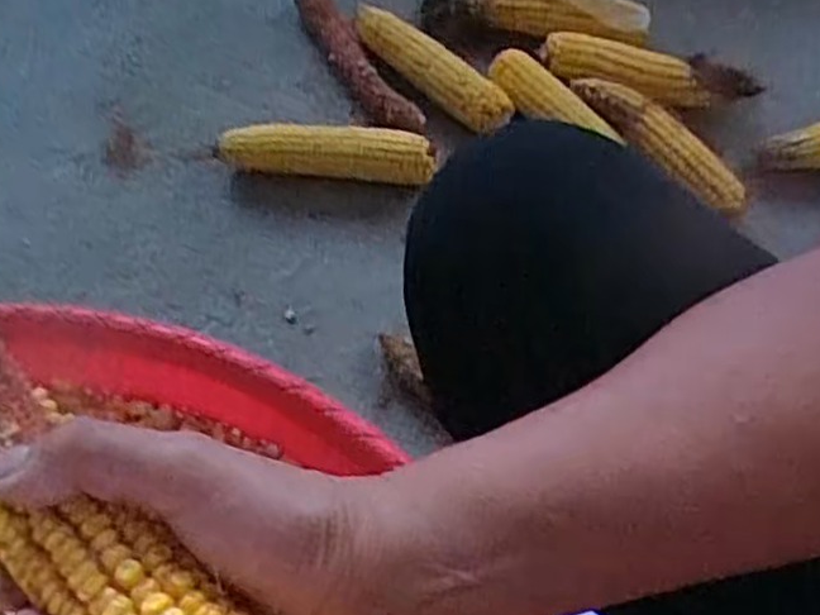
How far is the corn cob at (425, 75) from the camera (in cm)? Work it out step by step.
Endpoints: (357, 7), (507, 123)
True size ≈ 18.5 cm
Apparent size = √((507 − 357)² + (123 − 7)²) = 190 px
Focal length ≈ 920 px
Distance from the camera = focal length × true size ÷ apparent size = 920 × 18.5 ÷ 190 = 89.6 cm
